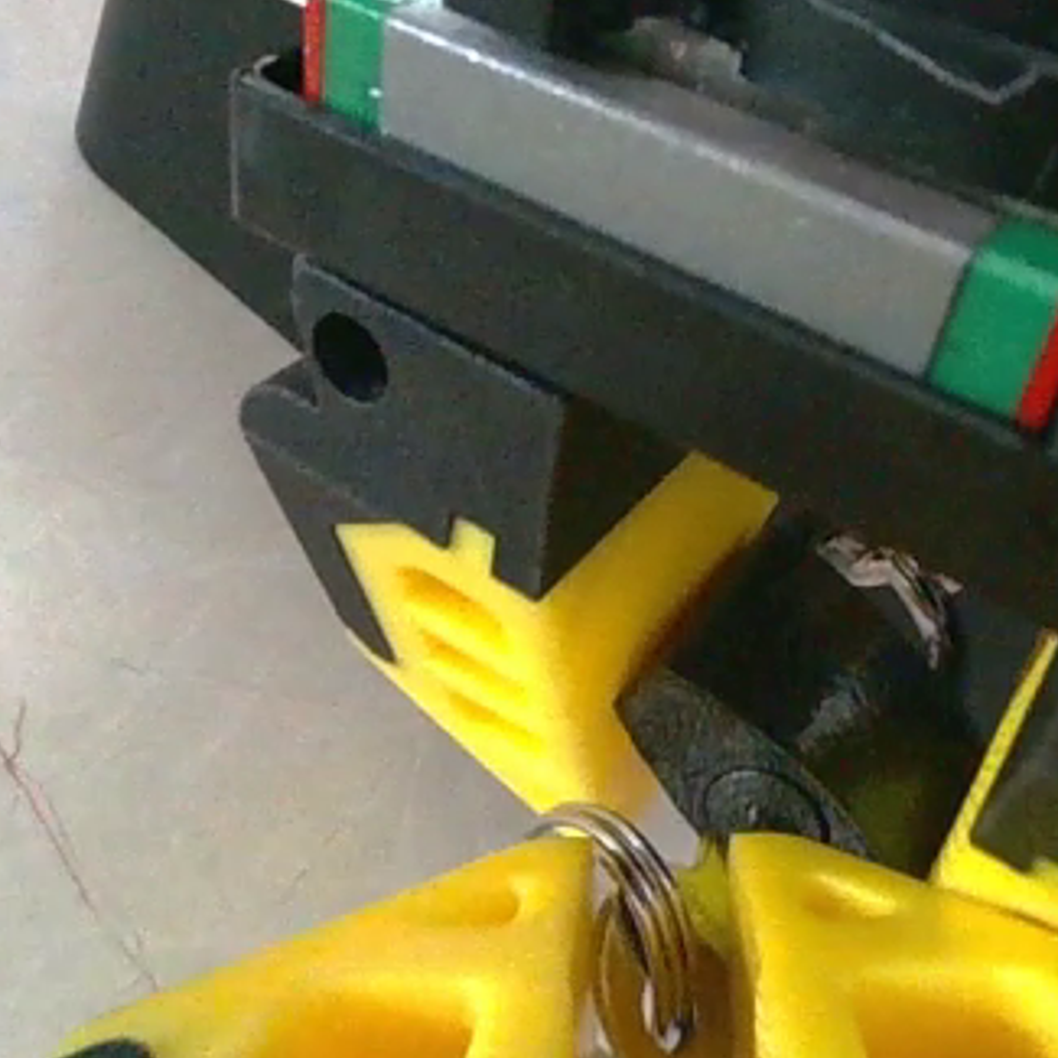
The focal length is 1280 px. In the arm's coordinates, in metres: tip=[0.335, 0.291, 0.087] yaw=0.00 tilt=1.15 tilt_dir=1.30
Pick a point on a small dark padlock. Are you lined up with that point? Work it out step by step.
Small dark padlock: at (828, 730)
Going straight down, the gripper lands at: (663, 906)
Offset right in the image: about 0.007 m
Offset up in the image: about 0.011 m
Image right, in the arm's axes = (cos(yaw), sin(yaw)) = (cos(0.00), sin(0.00)) = (1.000, 0.000)
Image up, in the arm's axes = (-sin(yaw), cos(yaw)) = (0.000, 1.000)
Move = offset right * image right + offset up * image up = 0.007 * (1.000, 0.000) + 0.011 * (0.000, 1.000) = (0.007, 0.011) m
New position = tip + move = (0.335, 0.291) + (0.007, 0.011) = (0.342, 0.302) m
Length of the move = sqrt(0.007^2 + 0.011^2) = 0.013 m
Lined up (within 0.02 m)? 0.013 < 0.02, so yes
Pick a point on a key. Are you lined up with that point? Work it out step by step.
Key: at (659, 1049)
Going straight down, the gripper lands at: (663, 906)
Offset right in the image: about 0.001 m
Offset up in the image: about -0.009 m
Image right, in the arm's axes = (cos(yaw), sin(yaw)) = (cos(0.00), sin(0.00)) = (1.000, 0.000)
Image up, in the arm's axes = (-sin(yaw), cos(yaw)) = (0.000, 1.000)
Move = offset right * image right + offset up * image up = 0.001 * (1.000, 0.000) + (-0.009) * (0.000, 1.000) = (0.001, -0.009) m
New position = tip + move = (0.335, 0.291) + (0.001, -0.009) = (0.336, 0.282) m
Length of the move = sqrt(0.001^2 + (-0.009)^2) = 0.009 m
Lined up (within 0.02 m)? 0.009 < 0.02, so yes
